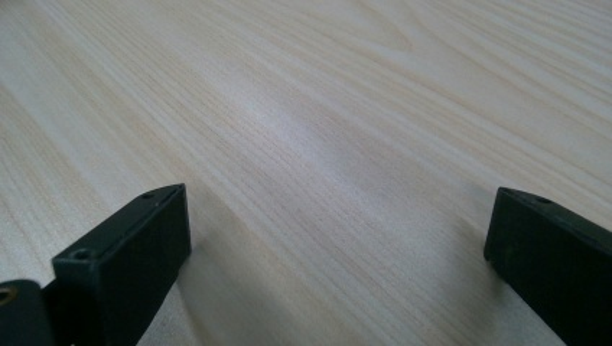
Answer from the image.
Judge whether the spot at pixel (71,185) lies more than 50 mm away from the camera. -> yes
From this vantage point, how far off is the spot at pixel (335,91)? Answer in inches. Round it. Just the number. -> 5
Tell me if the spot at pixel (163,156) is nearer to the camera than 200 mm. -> yes
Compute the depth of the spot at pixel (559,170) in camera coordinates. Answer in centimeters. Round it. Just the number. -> 11
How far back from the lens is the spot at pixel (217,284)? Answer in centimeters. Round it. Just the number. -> 9
